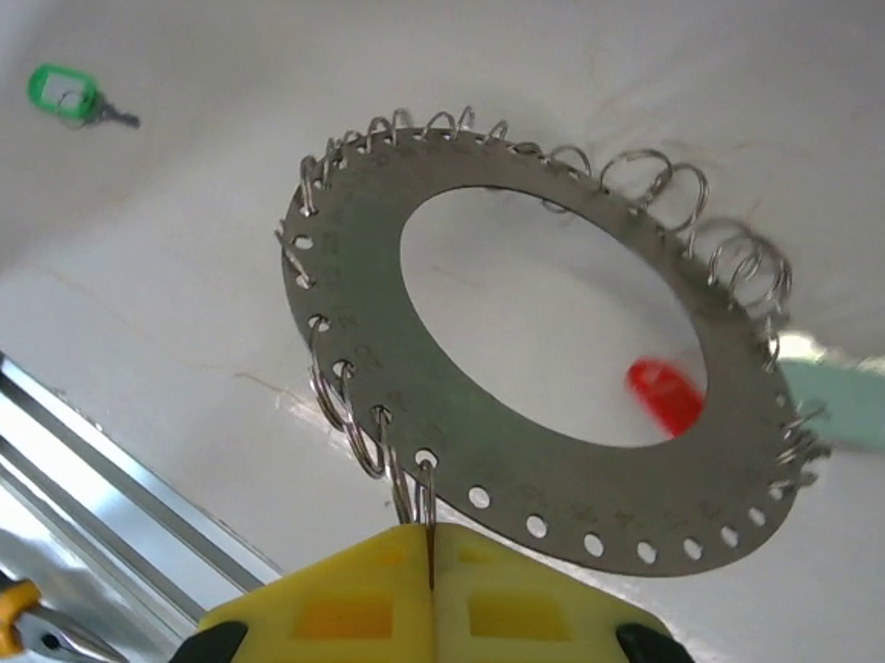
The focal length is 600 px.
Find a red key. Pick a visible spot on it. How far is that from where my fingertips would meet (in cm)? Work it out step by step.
Where the fingertips would meet: pixel (432, 556), depth ≈ 9.4 cm
Red key: pixel (665, 396), depth ≈ 19.1 cm
Ahead = object depth - fingertip depth = 19.1 - 9.4 = 9.7 cm
Right of the fingertips ≈ 7.6 cm
Down from the fingertips ≈ -1.6 cm
Straight-line distance = √(ahead² + right² + down²) = √(9.7² + 7.6² + (-1.6)²) = 12.4 cm
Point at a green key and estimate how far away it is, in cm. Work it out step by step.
Position in the image: (68, 90)
Edge pixels: (72, 124), (94, 80)
Span in pixels = √((94 - 72)² + (124 - 80)²) = 49 px
Real span ≈ 2.4 cm
Distance = focal length · real span / span in pixels = 600 · 2.4 / 49 = 29.4 cm
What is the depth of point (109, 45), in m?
0.29
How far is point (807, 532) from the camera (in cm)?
18.4
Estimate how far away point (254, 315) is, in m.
0.26
